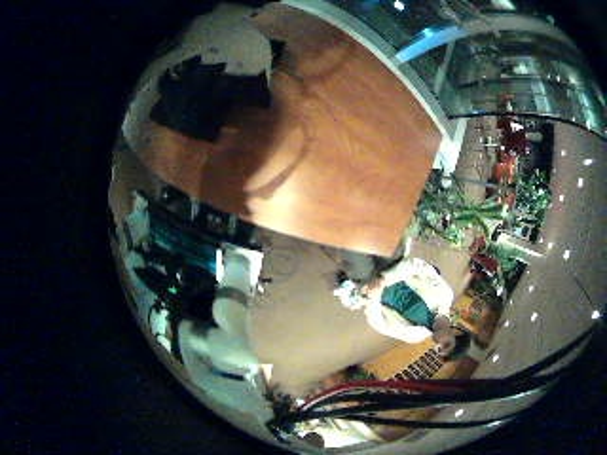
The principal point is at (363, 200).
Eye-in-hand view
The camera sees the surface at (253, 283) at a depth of 342 millimetres.
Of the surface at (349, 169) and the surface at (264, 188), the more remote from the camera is the surface at (349, 169).
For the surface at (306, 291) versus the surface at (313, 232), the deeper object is the surface at (306, 291).
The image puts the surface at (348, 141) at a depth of 372 millimetres.
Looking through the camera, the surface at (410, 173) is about 524 millimetres away.
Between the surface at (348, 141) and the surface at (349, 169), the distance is 79 millimetres.
